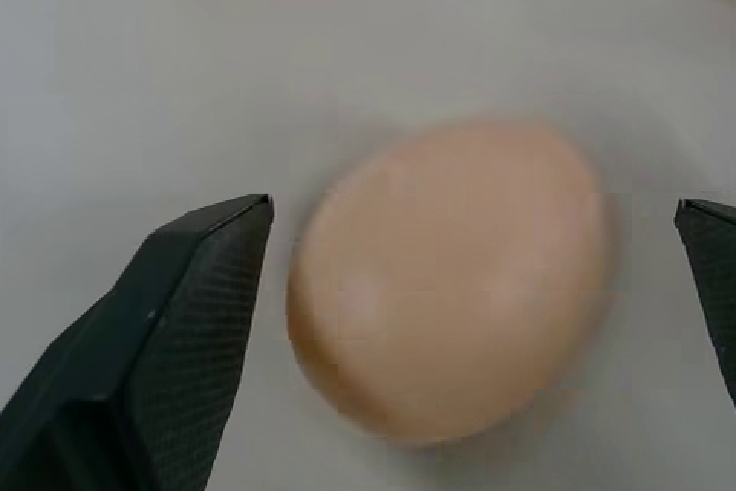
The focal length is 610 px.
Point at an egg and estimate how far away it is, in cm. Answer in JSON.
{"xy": [447, 291], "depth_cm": 8.0}
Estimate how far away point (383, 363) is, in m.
0.078
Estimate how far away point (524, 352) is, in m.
0.082
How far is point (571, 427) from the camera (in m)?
0.089
